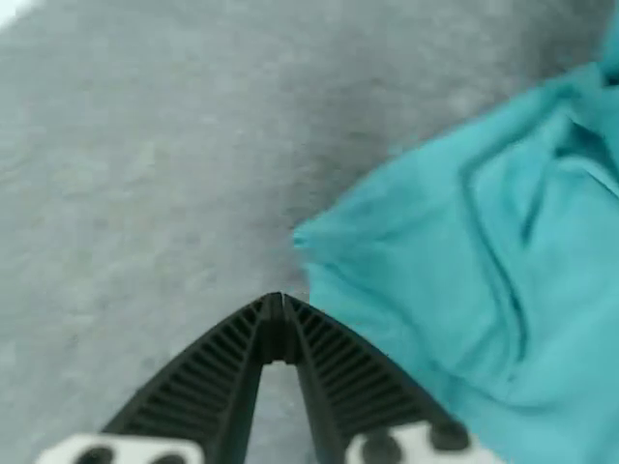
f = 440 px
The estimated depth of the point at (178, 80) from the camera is 273 mm.
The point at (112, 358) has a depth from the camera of 243 mm.
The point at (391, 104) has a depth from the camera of 250 mm.
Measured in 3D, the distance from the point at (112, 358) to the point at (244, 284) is 84 mm.
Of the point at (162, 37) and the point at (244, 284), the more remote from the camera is the point at (162, 37).
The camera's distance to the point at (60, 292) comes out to 255 mm.
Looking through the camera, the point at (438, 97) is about 247 mm away.
